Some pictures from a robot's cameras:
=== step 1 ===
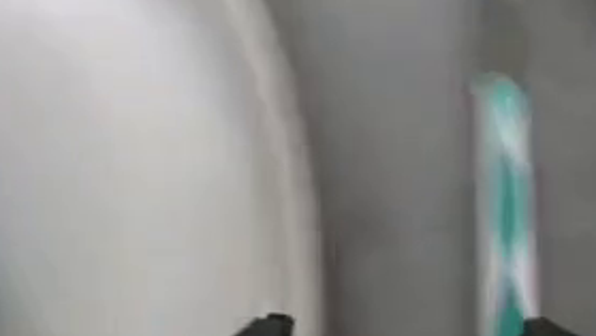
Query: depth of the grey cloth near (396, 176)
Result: 0.144 meters
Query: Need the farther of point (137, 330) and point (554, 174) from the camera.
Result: point (137, 330)
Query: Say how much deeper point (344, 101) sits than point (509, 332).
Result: 0.030 meters
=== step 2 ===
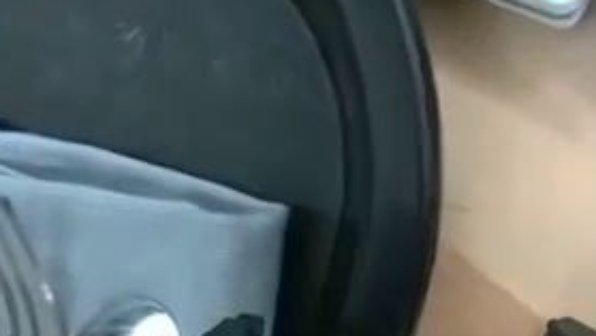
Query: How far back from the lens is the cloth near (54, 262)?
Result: 0.140 meters
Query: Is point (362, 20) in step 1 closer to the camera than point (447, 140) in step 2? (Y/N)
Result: N
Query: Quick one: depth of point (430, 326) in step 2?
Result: 0.115 meters
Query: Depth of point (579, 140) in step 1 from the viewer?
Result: 0.132 meters
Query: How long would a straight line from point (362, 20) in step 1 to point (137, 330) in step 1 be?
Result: 0.084 meters
